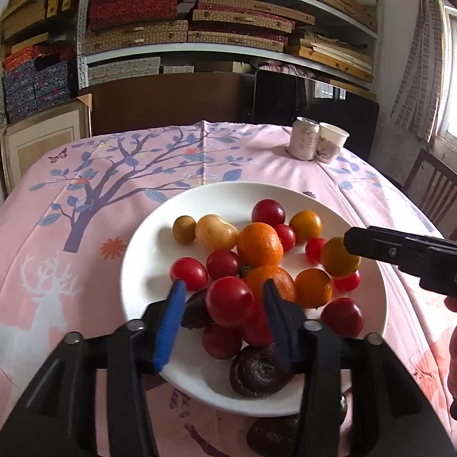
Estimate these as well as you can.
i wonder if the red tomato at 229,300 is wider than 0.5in Yes
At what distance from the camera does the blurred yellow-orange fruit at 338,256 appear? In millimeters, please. 156mm
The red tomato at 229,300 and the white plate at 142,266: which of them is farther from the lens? The white plate
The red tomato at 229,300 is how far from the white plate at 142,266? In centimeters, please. 10cm
